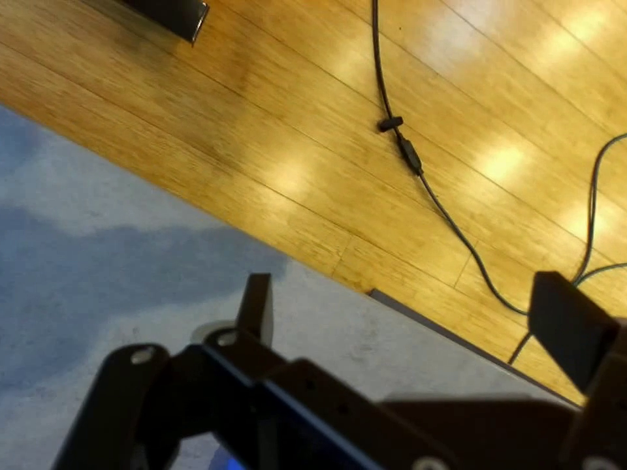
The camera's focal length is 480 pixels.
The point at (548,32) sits 112.9 cm from the camera.
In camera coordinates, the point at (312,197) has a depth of 105.2 cm.
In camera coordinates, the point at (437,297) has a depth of 114.6 cm.
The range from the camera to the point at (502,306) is 120.2 cm.
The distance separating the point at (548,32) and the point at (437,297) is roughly 67.5 cm.
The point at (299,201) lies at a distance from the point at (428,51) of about 43.9 cm.
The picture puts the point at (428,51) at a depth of 106.3 cm.
